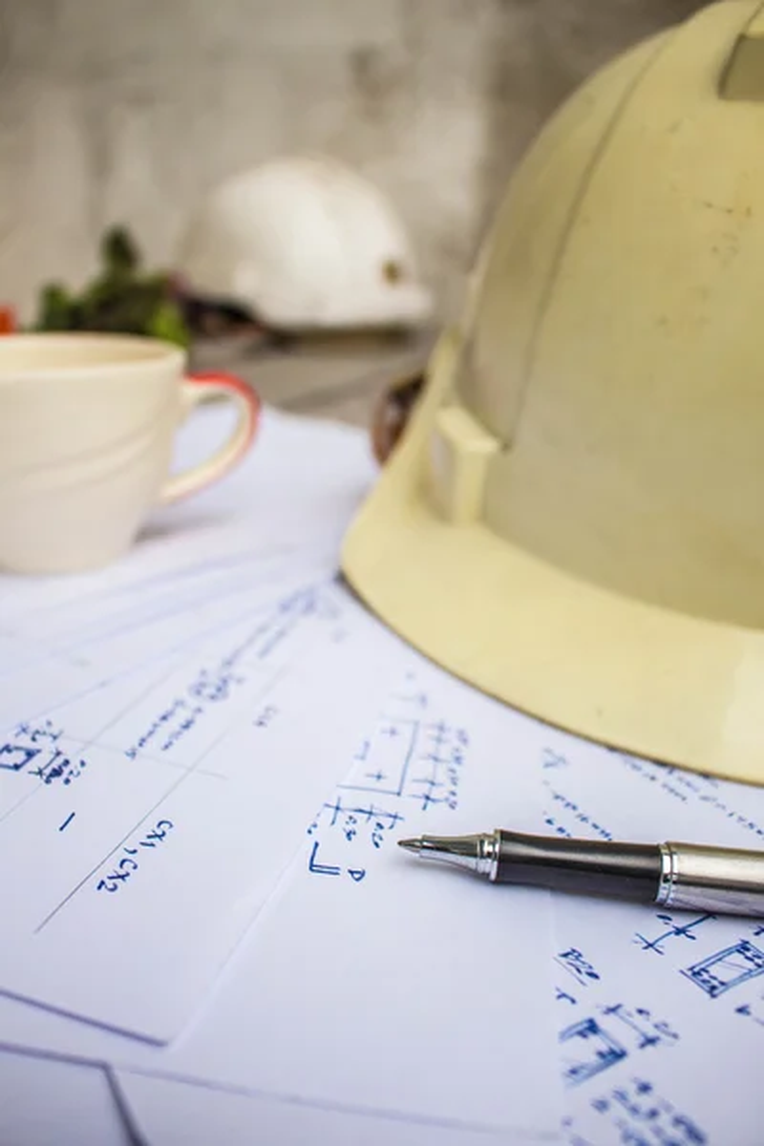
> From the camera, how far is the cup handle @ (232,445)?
From the viewpoint of this photo, the cup handle @ (232,445) is 49.7 cm away.
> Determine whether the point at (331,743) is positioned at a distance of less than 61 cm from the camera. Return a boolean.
true
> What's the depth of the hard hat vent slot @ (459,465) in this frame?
The distance between the lens and the hard hat vent slot @ (459,465) is 41.7 cm.
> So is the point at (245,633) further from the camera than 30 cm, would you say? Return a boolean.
true
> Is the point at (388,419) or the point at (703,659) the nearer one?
The point at (388,419) and the point at (703,659) differ in depth, and the closer of them is the point at (703,659).
